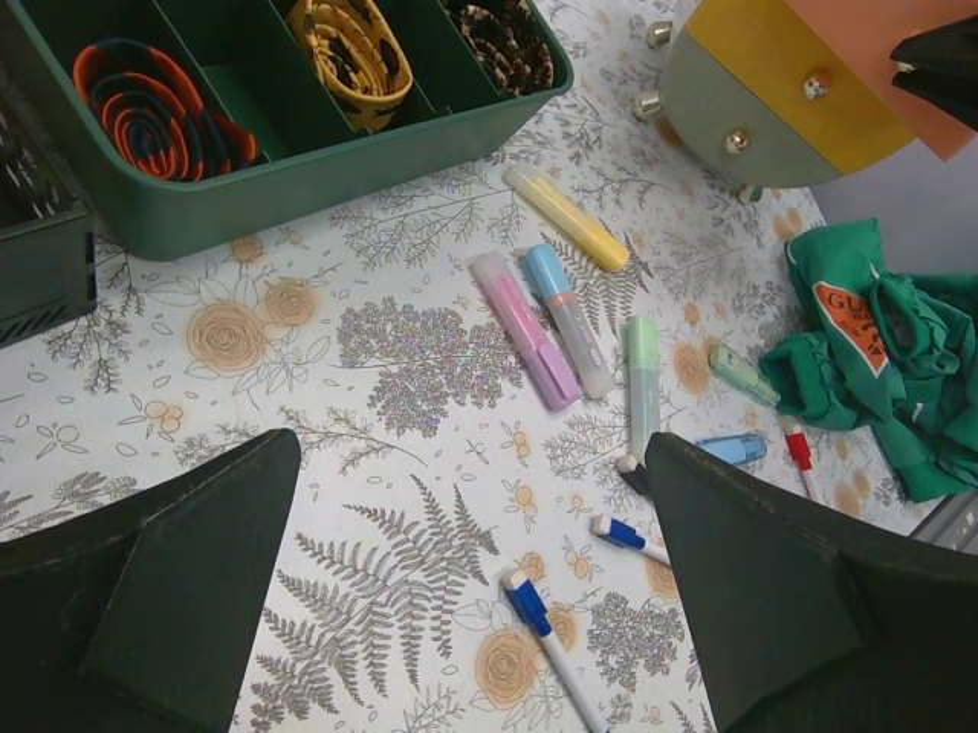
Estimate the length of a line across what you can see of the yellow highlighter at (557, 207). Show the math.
True size ≈ 11.7 cm
Endpoints: (512, 167), (624, 266)
Size in the image = √((624 − 512)² + (266 − 167)²) = 149 px
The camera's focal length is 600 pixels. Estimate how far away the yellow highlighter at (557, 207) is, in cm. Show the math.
Distance = focal length × true size / size in the image = 600 × 11.7 / 149 = 47.1 cm
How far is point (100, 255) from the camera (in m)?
0.29
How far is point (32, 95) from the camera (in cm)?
27.8
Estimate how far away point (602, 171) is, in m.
0.53
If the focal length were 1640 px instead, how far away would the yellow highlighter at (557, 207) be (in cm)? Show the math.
Distance = focal length × true size / size in the image = 1640 × 11.7 / 149 = 128.8 cm
